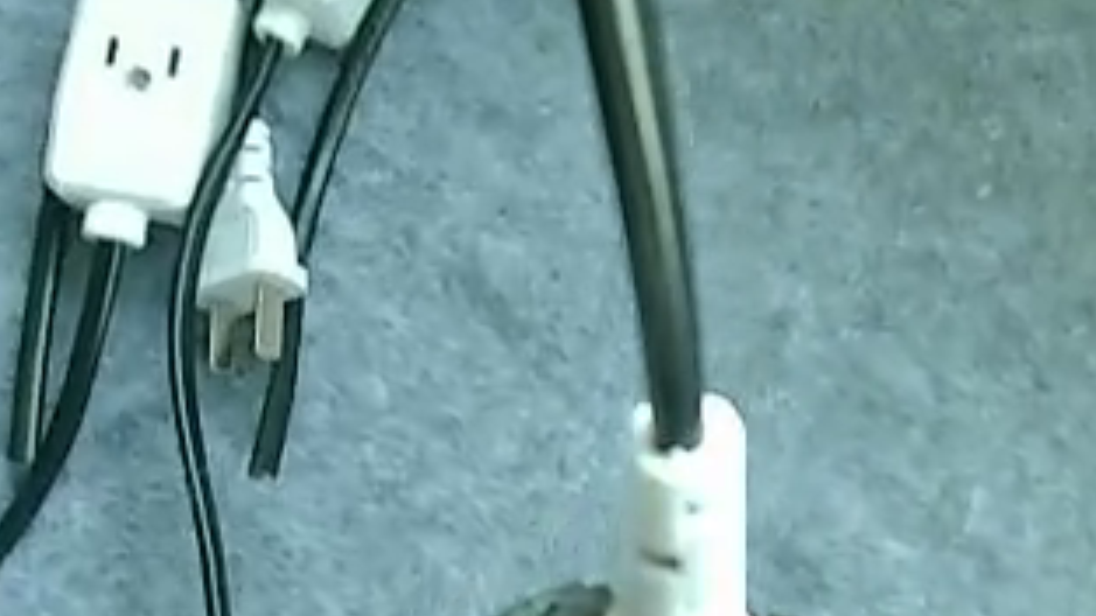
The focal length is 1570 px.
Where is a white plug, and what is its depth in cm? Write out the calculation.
Location: (152, 64)
Opposite edges: (57, 85), (221, 123)
Size in pixels = sqrt((221 - 57)^2 + (123 - 85)^2) = 168 px
Actual size ≈ 3.2 cm
Distance = focal length * actual size / size in pixels = 1570 * 3.2 / 168 = 29.9 cm
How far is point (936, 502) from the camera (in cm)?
34.1
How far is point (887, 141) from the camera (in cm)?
36.1
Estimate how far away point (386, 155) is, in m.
0.340
